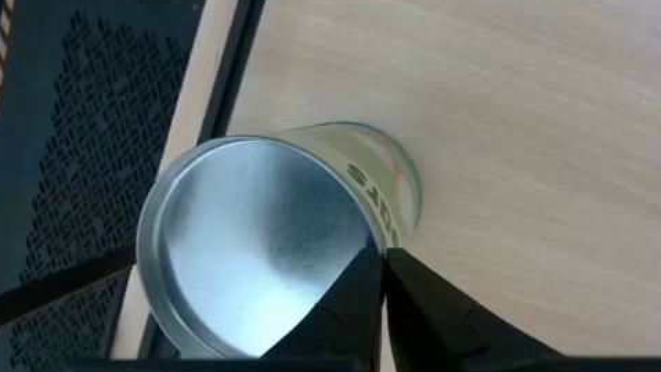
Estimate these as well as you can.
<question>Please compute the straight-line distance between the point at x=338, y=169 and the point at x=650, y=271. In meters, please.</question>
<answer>I'd say 0.167 meters.</answer>
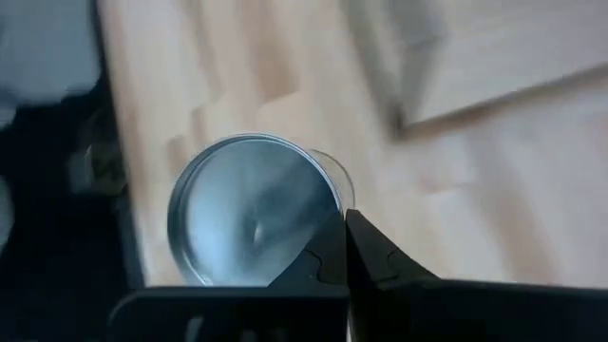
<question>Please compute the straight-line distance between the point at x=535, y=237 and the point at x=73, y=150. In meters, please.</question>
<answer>I'd say 0.543 meters.</answer>
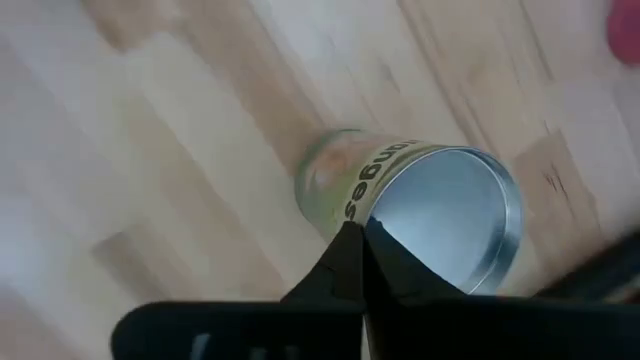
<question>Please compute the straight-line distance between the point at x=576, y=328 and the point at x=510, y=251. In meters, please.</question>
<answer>I'd say 0.116 meters.</answer>
